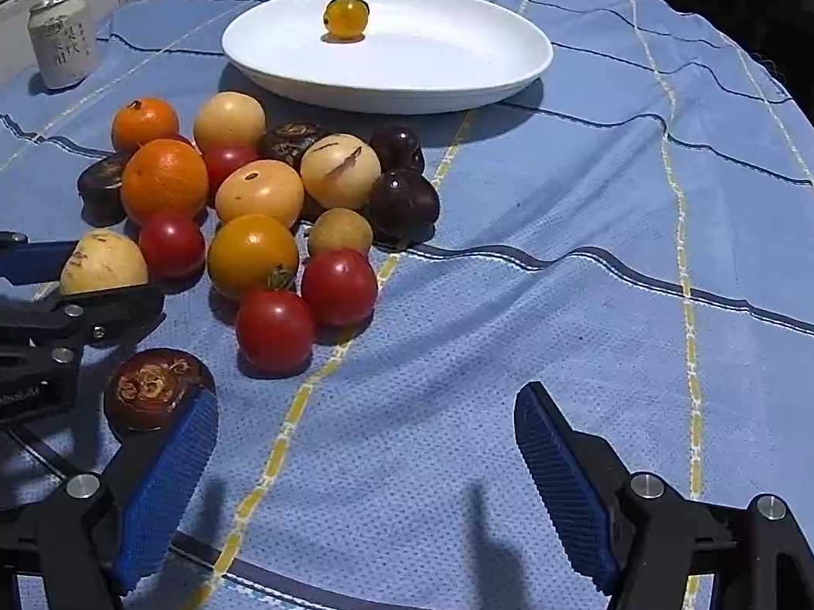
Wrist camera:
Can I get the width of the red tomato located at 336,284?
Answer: 1.1 in
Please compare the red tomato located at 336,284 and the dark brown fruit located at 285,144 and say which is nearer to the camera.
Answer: the red tomato
